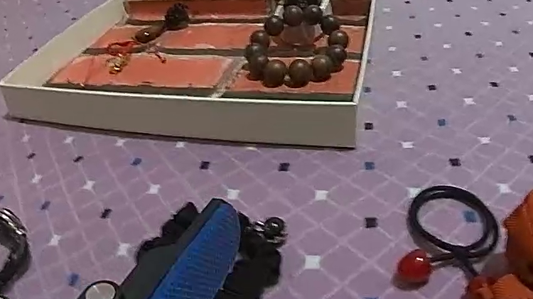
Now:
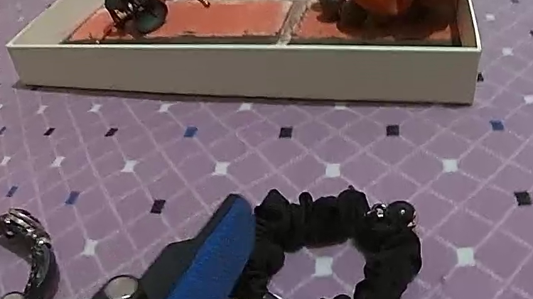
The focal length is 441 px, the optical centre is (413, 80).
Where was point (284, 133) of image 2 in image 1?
[204, 165]
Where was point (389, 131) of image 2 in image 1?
[281, 167]
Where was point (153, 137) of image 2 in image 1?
[108, 164]
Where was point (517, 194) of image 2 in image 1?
[367, 219]
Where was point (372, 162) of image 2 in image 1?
[263, 189]
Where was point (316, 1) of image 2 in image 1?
[246, 62]
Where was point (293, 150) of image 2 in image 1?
[207, 178]
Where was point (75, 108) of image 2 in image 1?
[52, 139]
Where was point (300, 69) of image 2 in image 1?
[218, 117]
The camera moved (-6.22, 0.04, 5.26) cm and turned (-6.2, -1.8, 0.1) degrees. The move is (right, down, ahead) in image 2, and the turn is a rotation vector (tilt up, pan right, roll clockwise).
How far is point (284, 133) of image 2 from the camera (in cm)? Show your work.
Same point in image 1: (204, 165)
Lens distortion: too large to triangulate
Depth ≈ 21.4 cm
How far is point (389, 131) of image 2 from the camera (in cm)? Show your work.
Same point in image 1: (281, 167)
Lens distortion: too large to triangulate
Depth ≈ 21.8 cm
